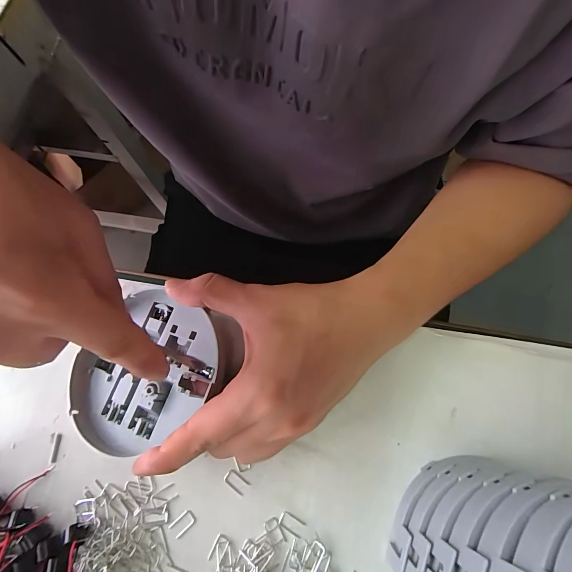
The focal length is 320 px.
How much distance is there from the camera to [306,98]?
20.2 centimetres

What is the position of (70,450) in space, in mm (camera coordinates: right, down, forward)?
(-148, 112, 217)

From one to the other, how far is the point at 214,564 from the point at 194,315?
153 millimetres

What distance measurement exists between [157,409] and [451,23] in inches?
10.24

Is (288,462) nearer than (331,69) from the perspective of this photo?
No

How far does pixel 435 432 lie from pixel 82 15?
1.137 ft

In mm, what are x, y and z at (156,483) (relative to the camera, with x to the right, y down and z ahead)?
(-86, 131, 210)

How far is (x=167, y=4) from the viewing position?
0.577 ft

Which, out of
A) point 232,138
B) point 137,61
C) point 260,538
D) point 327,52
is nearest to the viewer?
point 327,52

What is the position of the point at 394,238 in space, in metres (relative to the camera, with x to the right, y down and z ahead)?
(0.132, -0.058, 0.386)

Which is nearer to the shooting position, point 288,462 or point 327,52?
point 327,52

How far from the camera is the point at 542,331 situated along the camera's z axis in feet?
3.282

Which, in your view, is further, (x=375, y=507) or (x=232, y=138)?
(x=232, y=138)

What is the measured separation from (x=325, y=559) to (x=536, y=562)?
120mm

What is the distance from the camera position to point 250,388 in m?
0.160

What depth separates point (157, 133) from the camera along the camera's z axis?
10.44 inches

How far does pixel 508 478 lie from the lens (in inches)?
6.30

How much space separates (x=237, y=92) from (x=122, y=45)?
0.270 feet

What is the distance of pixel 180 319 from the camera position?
21.9 centimetres

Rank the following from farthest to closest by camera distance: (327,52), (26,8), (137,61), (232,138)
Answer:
(26,8) > (232,138) > (137,61) > (327,52)

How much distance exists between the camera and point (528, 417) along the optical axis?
21.2 cm

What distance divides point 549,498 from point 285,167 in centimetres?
28.4

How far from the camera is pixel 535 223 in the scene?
0.243 metres
